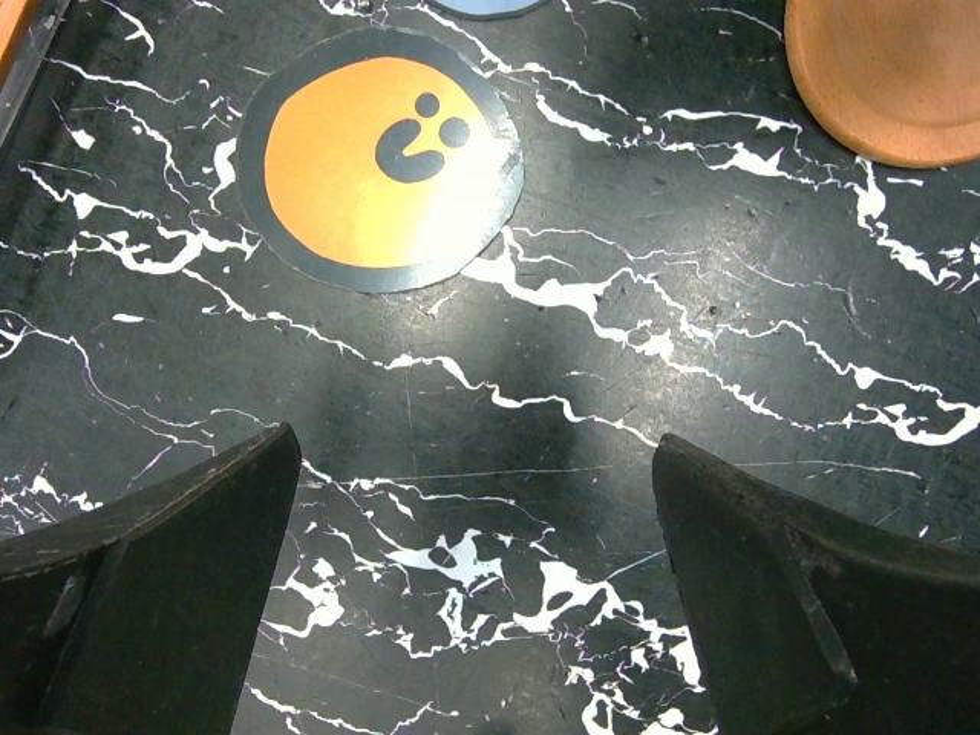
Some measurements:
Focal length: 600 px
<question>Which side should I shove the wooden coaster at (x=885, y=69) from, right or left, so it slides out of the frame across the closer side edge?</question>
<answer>Left.</answer>
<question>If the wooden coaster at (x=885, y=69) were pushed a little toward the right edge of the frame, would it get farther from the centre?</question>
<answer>Yes.</answer>
